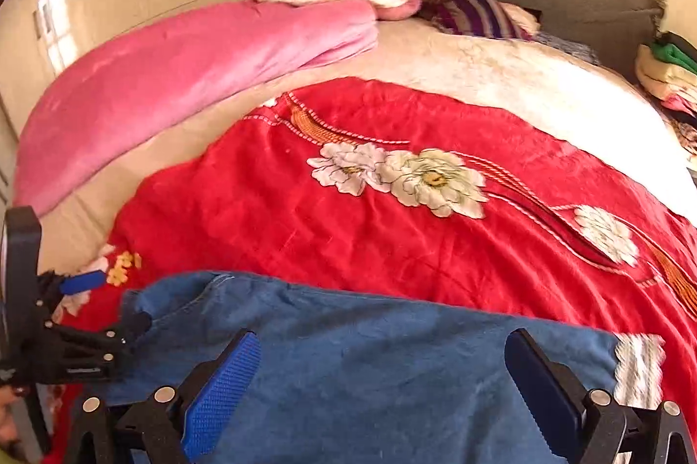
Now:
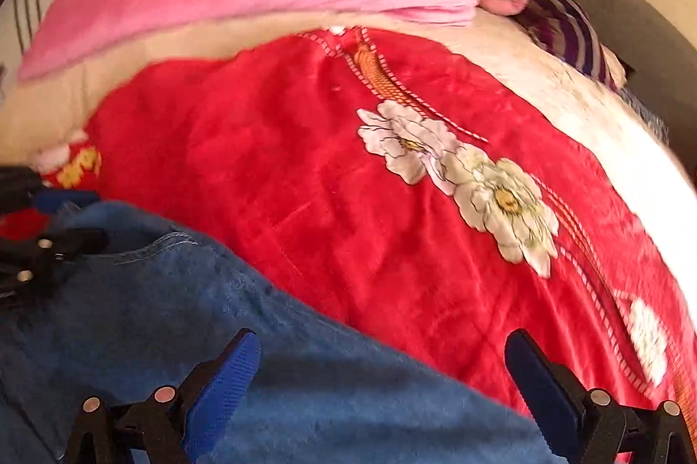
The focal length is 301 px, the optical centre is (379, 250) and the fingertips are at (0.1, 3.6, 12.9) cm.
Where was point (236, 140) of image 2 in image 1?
[234, 210]
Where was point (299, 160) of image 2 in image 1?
[280, 208]
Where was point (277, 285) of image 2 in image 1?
[293, 282]
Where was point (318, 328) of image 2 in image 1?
[324, 298]
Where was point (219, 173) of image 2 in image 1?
[233, 235]
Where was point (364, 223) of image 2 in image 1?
[334, 230]
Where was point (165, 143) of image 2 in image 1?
[186, 229]
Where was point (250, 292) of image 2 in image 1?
[278, 291]
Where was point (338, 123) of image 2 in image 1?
[297, 174]
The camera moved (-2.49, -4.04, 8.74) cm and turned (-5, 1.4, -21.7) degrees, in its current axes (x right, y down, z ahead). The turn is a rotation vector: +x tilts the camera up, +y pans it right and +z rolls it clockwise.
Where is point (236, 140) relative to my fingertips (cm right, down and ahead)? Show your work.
Match in image 1: (234, 210)
Lens distortion: too large to triangulate
Estimated depth ≈ 18.1 cm
Right of the camera ≈ -9.9 cm
Down from the camera ≈ -7.6 cm
Offset = (right, down, depth) - fingertips = (-9.9, -7.6, 18.1) - (0.1, 3.6, 12.9) = (-10.0, -11.2, 5.2) cm
Between the fingers? no
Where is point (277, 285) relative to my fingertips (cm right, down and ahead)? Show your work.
Match in image 1: (293, 282)
Lens distortion: small
Corrected for the turn = (293, 282) rotated by (5, -1.4, 21.7) degrees = (284, 221)
Disparity in y = 221 - 285 = -64 px
Pixels from centre = 221 - 250 = -29 px
Depth = (focal length · move down - pixels from centre · move ahead) / disparity = (301 · (-4.04) - (-29) · 8.74) / (-64) = (-1216.04 - (-253.46)) / (-64) = -962.58 / (-64) = 15.0 cm
Right of the camera ≈ -5.4 cm
Down from the camera ≈ 1.8 cm
Offset = (right, down, depth) - fingertips = (-5.4, 1.8, 15.0) - (0.1, 3.6, 12.9) = (-5.5, -1.8, 2.1) cm
Between the fingers? no
